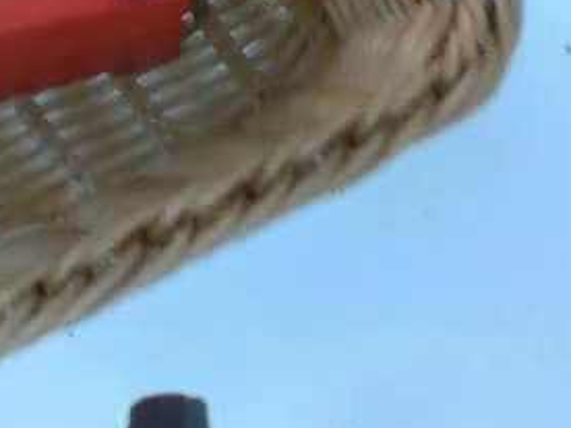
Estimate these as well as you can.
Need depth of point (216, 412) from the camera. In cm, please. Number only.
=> 44.9
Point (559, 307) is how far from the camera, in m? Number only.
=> 0.475
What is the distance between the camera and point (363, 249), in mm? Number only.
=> 471
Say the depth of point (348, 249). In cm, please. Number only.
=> 47.0
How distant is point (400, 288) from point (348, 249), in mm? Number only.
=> 23
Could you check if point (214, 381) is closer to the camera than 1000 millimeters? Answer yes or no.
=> Yes
